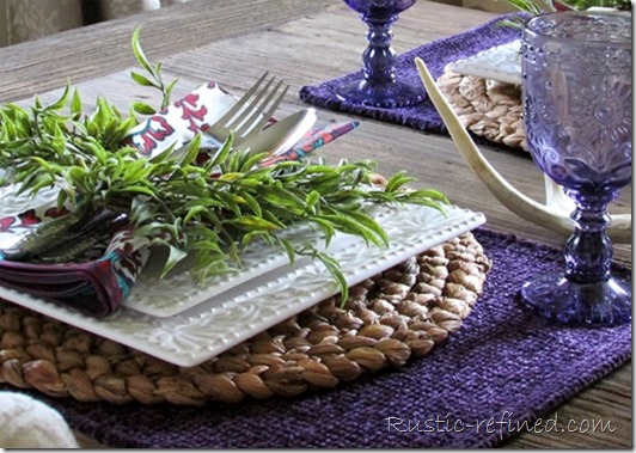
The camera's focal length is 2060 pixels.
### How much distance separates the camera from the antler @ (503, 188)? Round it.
It's roughly 141 centimeters from the lens.

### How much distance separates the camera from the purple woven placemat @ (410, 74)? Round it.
It's roughly 184 centimeters from the lens.

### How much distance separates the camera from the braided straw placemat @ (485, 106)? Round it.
It's roughly 170 centimeters from the lens.

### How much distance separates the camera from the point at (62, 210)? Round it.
It's roughly 132 centimeters from the lens.

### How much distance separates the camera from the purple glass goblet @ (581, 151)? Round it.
It's roughly 130 centimeters from the lens.

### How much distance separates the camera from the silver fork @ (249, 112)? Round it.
It's roughly 146 centimeters from the lens.

